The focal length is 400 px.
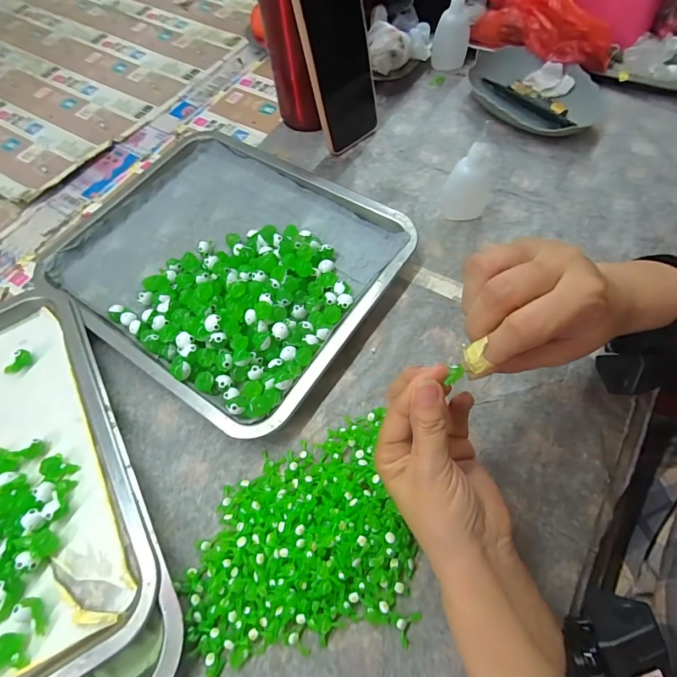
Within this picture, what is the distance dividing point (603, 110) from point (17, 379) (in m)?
0.675

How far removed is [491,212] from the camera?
41.6cm

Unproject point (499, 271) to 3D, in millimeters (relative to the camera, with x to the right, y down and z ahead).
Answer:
(82, -34, 202)

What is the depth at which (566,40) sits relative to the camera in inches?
18.29

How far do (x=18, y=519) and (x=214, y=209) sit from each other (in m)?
0.327

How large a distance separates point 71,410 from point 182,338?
112 millimetres

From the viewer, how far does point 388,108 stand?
0.507 m

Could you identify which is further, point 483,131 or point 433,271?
point 483,131

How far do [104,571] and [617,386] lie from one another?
0.388 meters

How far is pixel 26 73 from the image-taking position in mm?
585

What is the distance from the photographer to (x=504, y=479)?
11.70 inches

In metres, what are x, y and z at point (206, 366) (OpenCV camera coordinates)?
(-0.111, 0.023, 0.336)

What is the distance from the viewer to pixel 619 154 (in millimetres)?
439

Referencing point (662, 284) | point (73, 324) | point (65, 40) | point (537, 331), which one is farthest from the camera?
point (65, 40)

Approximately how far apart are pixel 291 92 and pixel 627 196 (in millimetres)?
382

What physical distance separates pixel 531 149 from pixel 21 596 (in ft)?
2.016

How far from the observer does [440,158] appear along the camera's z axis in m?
0.457

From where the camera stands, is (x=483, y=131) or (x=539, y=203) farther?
(x=483, y=131)

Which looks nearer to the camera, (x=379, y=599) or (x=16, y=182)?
(x=379, y=599)

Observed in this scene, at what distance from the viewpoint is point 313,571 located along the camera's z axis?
26.9 centimetres

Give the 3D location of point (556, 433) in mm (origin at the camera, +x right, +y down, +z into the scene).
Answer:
(169, 74, 310)

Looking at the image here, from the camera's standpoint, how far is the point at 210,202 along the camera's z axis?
0.446m

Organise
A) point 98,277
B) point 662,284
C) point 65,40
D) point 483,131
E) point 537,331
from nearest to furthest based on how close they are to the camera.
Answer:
point 537,331, point 662,284, point 98,277, point 483,131, point 65,40
